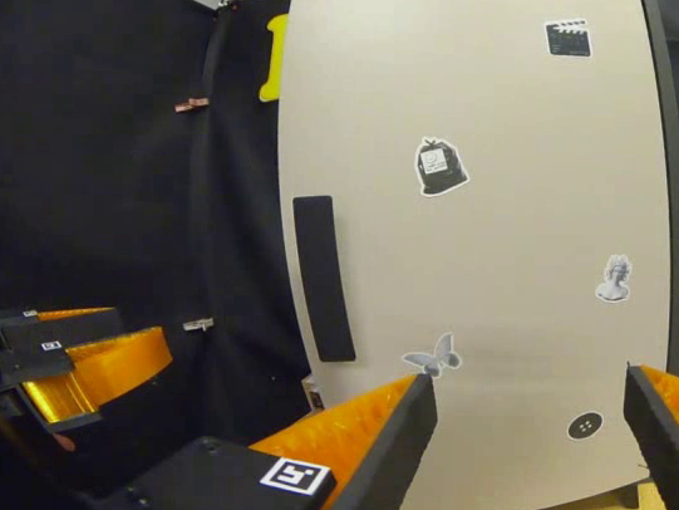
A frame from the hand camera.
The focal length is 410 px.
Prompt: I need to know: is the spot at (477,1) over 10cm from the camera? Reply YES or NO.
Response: YES

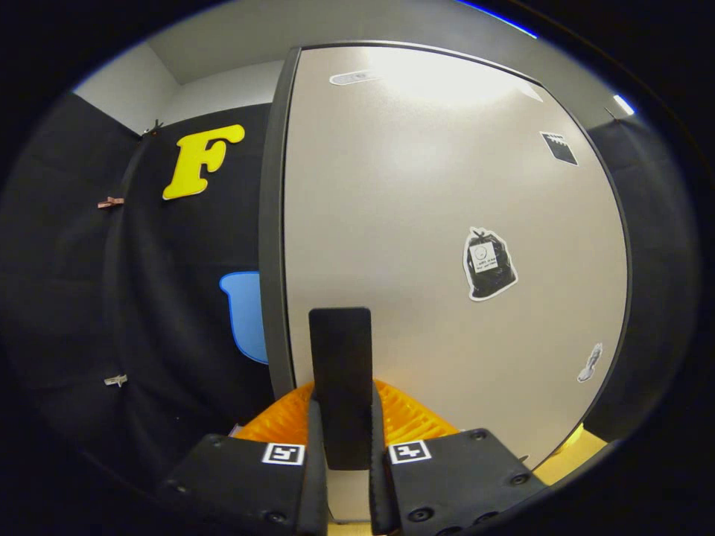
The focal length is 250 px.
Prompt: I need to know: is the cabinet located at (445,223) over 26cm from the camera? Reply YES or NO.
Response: NO

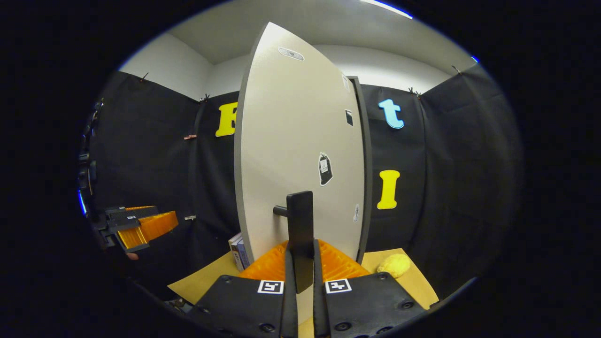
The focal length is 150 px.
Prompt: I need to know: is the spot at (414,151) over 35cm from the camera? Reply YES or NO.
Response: YES

